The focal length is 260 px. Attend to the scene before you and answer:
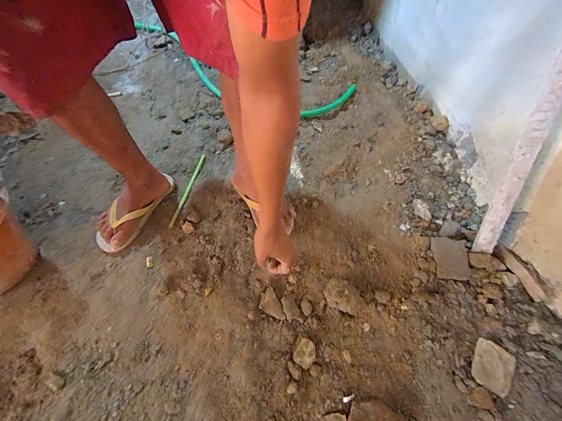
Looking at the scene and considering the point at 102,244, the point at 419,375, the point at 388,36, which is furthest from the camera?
the point at 388,36

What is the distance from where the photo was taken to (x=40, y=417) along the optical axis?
0.477m

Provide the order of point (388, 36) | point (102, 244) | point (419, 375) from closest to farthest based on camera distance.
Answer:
point (419, 375) < point (102, 244) < point (388, 36)

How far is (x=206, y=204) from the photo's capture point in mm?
716

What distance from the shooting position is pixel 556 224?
54.8cm

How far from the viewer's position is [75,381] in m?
0.505

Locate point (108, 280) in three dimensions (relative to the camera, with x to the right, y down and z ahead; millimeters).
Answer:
(-398, 162, 601)

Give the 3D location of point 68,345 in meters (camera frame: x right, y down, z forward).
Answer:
(-0.435, 0.279, 0.532)

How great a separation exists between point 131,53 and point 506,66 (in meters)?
1.222

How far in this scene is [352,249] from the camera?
663mm

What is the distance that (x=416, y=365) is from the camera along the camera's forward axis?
21.37 inches

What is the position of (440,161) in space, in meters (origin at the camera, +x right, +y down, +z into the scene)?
(0.461, -0.142, 0.769)

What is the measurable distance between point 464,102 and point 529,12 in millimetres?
232

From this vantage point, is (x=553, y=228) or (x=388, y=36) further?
(x=388, y=36)

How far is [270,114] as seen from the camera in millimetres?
308

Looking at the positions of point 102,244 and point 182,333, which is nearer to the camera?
point 182,333

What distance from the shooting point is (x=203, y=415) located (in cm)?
49.1

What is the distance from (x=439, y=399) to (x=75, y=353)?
726 millimetres

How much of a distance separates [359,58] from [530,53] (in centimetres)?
65.2

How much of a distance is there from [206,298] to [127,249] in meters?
0.231

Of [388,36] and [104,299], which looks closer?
[104,299]

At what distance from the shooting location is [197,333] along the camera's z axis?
21.87 inches

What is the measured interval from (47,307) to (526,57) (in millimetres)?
1102
